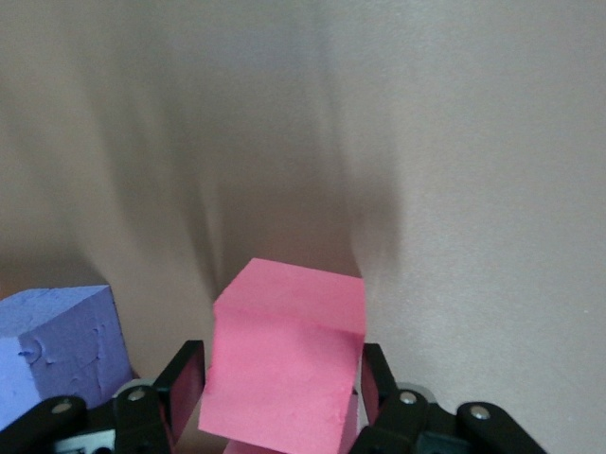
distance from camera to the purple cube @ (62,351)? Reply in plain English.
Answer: Roughly 0.178 metres.
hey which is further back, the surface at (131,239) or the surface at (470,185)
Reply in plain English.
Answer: The farther one is the surface at (131,239).
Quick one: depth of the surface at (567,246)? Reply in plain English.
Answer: The camera is 0.173 metres from the surface at (567,246).
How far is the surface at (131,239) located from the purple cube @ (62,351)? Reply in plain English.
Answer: approx 0.064 metres
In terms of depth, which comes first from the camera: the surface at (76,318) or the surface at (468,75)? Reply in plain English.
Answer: The surface at (468,75) is closer.
